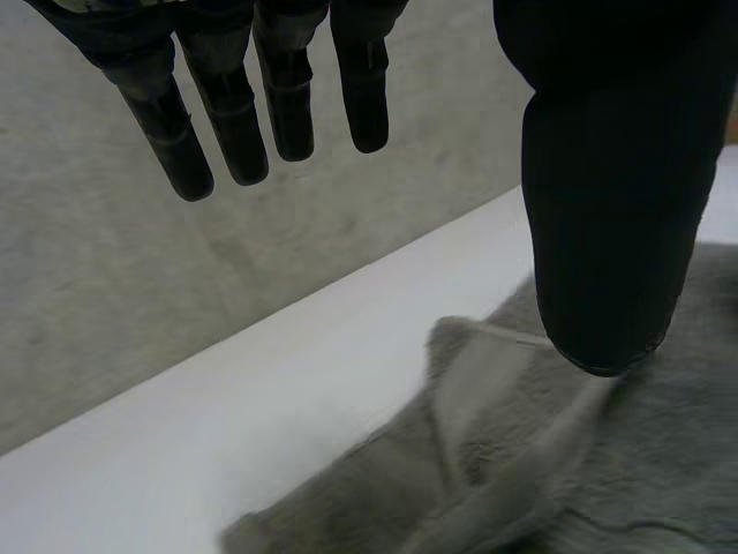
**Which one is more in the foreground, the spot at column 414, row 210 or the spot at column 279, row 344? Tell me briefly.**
The spot at column 279, row 344 is closer.

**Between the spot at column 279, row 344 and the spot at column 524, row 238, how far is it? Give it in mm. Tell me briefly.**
Roughly 336 millimetres in a straight line.

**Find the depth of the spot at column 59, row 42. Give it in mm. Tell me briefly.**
489 millimetres, roughly.

